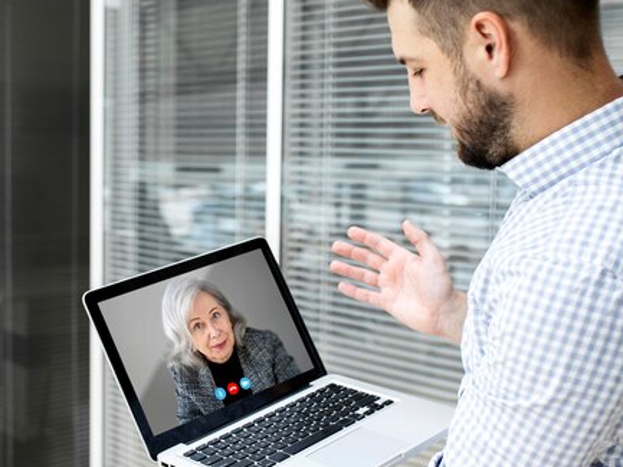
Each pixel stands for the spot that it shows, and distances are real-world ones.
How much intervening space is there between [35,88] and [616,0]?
2440 mm

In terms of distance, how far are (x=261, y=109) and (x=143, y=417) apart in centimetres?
116

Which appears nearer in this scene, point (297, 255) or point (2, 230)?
point (297, 255)

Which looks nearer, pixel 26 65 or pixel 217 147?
pixel 217 147

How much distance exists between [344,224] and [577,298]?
126cm

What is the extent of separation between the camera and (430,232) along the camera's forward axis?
193 centimetres

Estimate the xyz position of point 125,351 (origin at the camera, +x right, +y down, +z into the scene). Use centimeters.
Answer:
(-27, 17, 137)

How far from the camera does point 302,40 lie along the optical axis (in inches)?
85.9

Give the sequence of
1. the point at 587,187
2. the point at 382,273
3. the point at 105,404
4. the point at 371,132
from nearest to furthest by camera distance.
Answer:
the point at 587,187
the point at 382,273
the point at 371,132
the point at 105,404

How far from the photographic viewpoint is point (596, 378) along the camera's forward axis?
0.88 meters

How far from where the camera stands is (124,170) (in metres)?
2.79

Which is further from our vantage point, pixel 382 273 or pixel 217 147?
pixel 217 147

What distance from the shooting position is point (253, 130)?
2.34 metres

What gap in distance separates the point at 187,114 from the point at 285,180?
0.45 m

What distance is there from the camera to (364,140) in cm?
206

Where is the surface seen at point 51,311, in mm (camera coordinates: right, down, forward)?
(-1006, 300, 3616)

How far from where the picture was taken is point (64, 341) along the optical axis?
12.1ft

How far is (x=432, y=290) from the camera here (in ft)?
4.57

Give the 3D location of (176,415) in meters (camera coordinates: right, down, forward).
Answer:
(-0.19, 0.26, 1.35)

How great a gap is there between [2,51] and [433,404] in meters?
2.59

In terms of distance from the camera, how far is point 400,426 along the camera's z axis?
1.39 metres

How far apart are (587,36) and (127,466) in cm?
222

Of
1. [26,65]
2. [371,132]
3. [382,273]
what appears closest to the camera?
[382,273]
